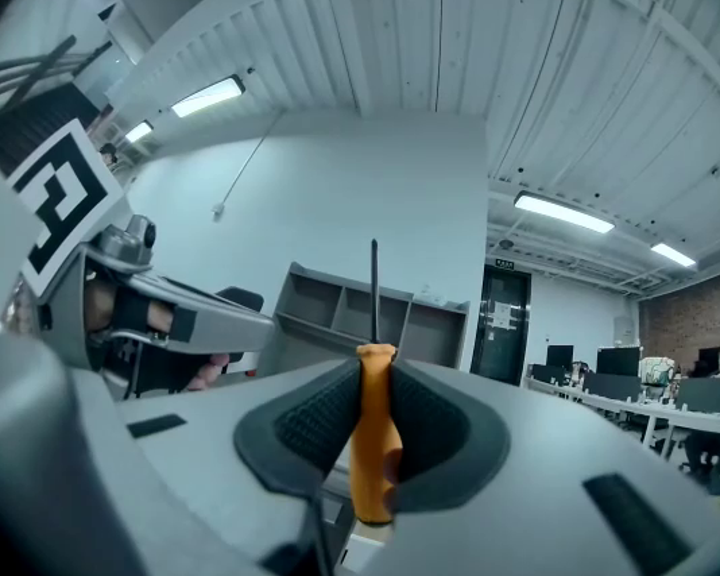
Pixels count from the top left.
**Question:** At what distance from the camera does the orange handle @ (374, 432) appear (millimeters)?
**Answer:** 107 millimeters

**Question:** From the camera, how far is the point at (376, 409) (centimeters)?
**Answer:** 10.8 centimeters

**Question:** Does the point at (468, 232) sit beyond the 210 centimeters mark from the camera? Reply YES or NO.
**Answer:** NO

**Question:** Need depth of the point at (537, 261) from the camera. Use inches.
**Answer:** 110.5 inches

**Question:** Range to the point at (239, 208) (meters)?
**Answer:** 1.394 meters

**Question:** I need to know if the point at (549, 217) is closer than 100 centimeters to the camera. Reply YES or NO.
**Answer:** NO

